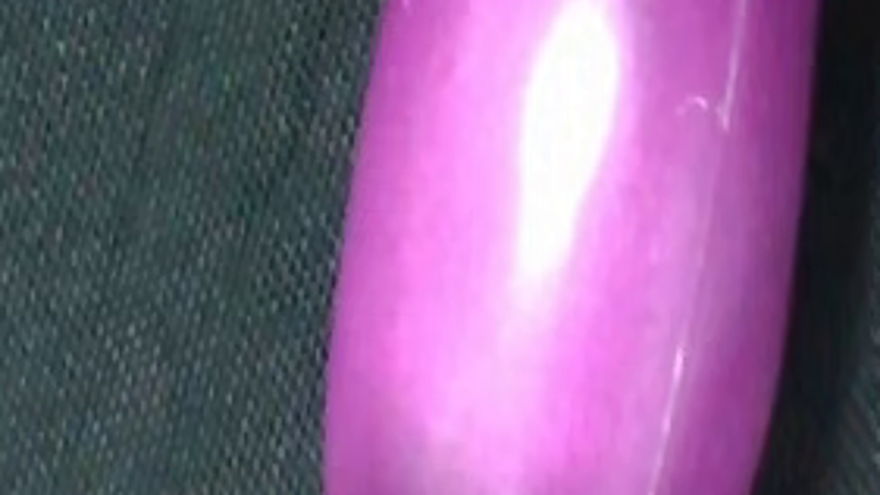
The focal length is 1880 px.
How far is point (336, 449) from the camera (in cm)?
21.0
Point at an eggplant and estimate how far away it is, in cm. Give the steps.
Position in the image: (615, 148)
Edges: (383, 2), (813, 101)
Apparent size = √((813 − 383)² + (101 − 2)²) = 441 px
Real size ≈ 4.6 cm
Distance = focal length × real size ÷ apparent size = 1880 × 4.6 ÷ 441 = 19.6 cm
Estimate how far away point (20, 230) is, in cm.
24.3
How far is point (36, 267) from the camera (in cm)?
24.4
